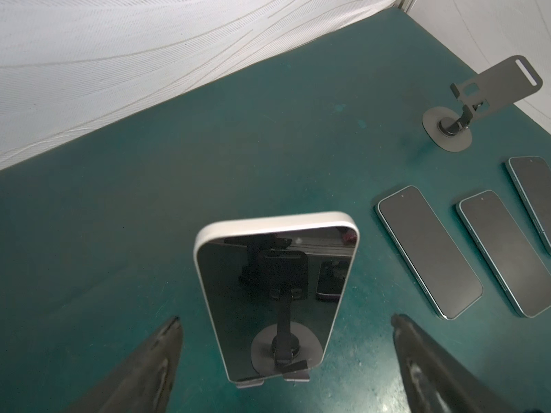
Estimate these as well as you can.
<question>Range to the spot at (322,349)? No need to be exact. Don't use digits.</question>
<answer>sixteen centimetres</answer>
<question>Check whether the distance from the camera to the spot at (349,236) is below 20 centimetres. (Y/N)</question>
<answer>Y</answer>
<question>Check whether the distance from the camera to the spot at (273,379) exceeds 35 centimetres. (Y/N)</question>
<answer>N</answer>
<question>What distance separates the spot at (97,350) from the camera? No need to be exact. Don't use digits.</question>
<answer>twenty-two centimetres</answer>
